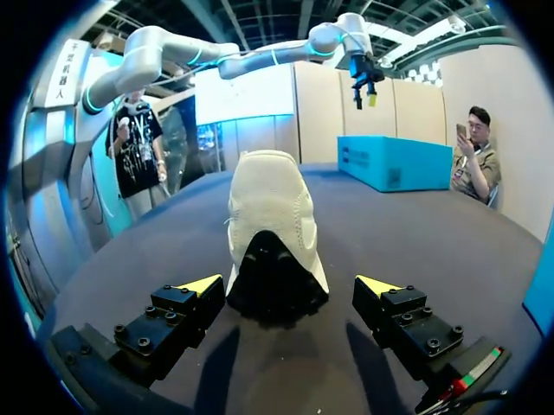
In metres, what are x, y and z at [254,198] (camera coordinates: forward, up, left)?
(0.107, 0.009, 0.020)

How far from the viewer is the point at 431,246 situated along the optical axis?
190mm

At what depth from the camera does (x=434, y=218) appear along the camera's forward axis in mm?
262

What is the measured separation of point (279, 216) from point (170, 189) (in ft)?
8.805

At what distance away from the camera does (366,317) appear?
8.5cm

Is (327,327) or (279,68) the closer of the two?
(327,327)

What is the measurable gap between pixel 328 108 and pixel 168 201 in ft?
6.668

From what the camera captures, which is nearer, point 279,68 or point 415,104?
point 279,68

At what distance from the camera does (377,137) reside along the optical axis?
0.389 metres

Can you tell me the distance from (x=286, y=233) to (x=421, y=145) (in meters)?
0.482

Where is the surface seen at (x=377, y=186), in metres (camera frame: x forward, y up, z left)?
(0.428, 0.068, -0.228)

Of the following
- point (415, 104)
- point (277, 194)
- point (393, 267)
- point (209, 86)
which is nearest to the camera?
point (277, 194)

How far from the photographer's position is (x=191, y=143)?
1980 mm

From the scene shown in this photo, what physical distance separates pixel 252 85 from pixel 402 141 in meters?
1.741

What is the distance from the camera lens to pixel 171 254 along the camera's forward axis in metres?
0.219

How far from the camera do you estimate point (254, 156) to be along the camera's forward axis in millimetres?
105

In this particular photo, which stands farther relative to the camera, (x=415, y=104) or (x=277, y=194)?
(x=415, y=104)

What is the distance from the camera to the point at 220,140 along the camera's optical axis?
1960 millimetres

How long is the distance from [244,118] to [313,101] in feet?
2.636

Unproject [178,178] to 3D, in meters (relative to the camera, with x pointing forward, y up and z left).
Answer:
(2.126, 0.467, 1.506)

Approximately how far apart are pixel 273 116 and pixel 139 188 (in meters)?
1.499

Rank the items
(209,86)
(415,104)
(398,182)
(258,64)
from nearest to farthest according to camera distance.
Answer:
1. (398,182)
2. (258,64)
3. (209,86)
4. (415,104)

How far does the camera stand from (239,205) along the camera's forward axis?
11.1 centimetres
